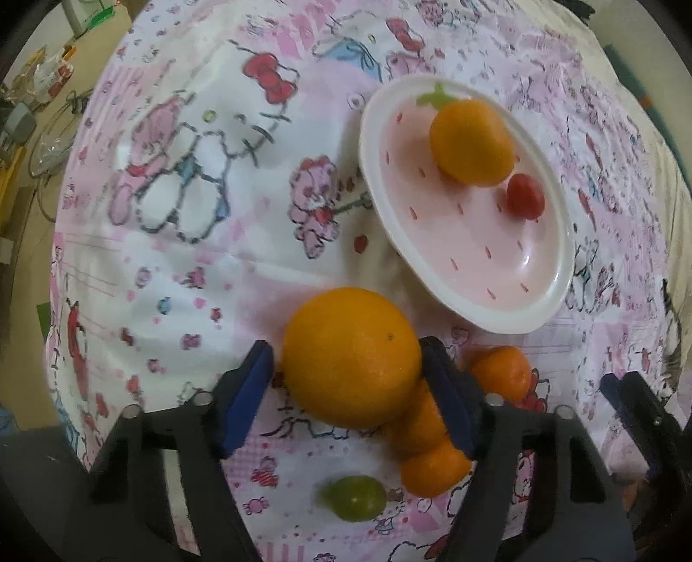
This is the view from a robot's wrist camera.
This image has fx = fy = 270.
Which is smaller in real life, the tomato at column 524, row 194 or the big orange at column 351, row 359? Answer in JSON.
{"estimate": "tomato"}

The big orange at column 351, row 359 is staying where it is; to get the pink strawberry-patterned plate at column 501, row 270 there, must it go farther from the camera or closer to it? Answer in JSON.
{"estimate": "closer"}

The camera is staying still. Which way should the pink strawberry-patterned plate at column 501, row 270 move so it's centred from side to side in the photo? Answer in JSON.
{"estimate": "left"}

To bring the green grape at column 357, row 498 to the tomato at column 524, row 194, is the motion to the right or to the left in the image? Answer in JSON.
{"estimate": "right"}

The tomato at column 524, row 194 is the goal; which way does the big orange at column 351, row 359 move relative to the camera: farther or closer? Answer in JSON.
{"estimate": "farther"}

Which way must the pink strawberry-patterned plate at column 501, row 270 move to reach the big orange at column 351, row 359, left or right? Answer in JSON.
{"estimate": "left"}

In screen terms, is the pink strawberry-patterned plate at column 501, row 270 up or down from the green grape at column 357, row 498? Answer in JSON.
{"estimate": "up"}

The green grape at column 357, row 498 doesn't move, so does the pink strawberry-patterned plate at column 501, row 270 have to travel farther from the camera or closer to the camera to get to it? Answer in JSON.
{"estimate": "closer"}

